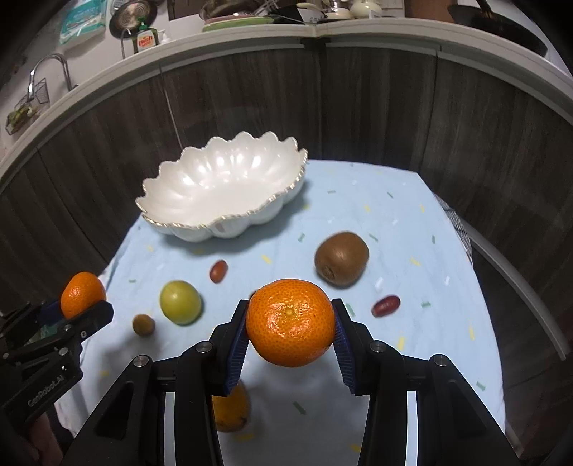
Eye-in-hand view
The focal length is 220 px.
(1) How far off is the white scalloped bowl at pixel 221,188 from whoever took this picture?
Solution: 38.3 centimetres
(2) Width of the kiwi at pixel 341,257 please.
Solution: 5.2 centimetres
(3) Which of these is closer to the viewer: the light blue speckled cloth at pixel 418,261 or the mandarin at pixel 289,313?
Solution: the mandarin
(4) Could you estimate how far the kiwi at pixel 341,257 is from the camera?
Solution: 21.4 centimetres
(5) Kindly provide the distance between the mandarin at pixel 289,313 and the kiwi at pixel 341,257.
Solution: 13.4 centimetres
